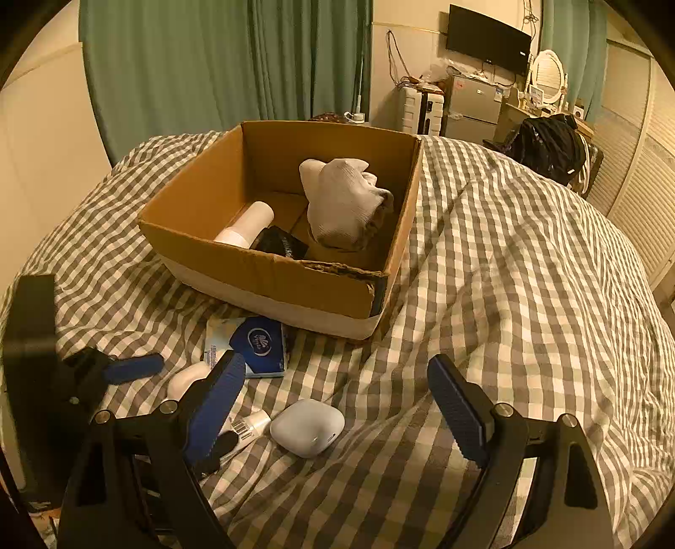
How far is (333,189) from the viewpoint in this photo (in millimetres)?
219

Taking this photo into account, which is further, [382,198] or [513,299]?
[382,198]

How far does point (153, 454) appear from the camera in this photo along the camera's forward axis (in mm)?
45

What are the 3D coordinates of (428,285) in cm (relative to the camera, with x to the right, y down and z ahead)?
(8.5, 0.3, 22.9)

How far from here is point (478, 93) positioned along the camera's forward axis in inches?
48.18

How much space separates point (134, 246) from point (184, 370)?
19.5 centimetres

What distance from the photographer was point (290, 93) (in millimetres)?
1729

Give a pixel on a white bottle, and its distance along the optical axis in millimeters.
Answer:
[249, 224], 260 millimeters

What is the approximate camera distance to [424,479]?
0.089 m

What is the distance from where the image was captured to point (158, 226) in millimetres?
165

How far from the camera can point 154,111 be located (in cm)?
71.7

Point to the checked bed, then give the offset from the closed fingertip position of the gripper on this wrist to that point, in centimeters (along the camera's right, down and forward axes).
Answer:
[506,262], offset (16.0, -5.6, 7.9)

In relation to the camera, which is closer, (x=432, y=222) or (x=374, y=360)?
(x=374, y=360)

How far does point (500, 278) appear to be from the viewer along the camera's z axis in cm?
19.1

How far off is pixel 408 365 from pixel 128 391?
23.9 centimetres

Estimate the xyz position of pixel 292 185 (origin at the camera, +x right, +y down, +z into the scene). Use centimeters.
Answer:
(-6.0, -13.0, 32.7)

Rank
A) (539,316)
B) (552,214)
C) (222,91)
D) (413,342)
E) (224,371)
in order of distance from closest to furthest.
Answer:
(224,371) < (539,316) < (413,342) < (552,214) < (222,91)

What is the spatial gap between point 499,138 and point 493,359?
2.119 meters

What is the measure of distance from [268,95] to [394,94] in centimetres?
102.2
